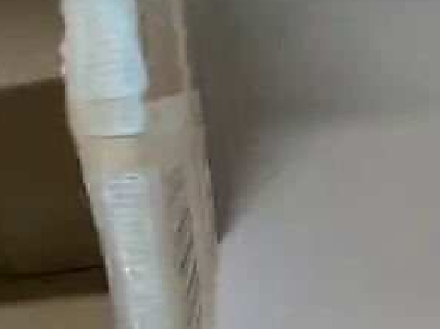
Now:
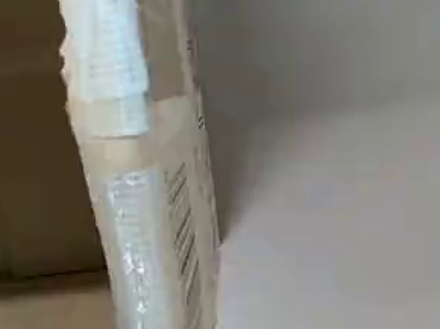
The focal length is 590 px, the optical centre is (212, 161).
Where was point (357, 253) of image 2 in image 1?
[354, 180]
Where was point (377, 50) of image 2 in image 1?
out of view
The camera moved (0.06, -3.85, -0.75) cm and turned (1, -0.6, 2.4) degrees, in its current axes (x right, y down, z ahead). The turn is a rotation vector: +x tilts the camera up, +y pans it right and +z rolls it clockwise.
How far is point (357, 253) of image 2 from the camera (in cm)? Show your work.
In image 1: (354, 180)
Lens distortion: small
Without the rotation = (354, 180) rotated by (-1, 0.6, -2.4) degrees = (362, 184)
Shift in y = 184 − 253 = -69 px
Pixels from centre = 184 − 161 = 23 px
Depth = (focal length × move down − pixels from centre × move ahead) / shift = (590 × (-3.85) − 23 × (-0.75)) / (-69) = (-2271.5 − (-17.25)) / (-69) = -2254.25 / (-69) = 32.7 cm
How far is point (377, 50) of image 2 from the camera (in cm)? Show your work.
In image 1: out of view, so can't triangulate
Depth ≈ 31.0 cm
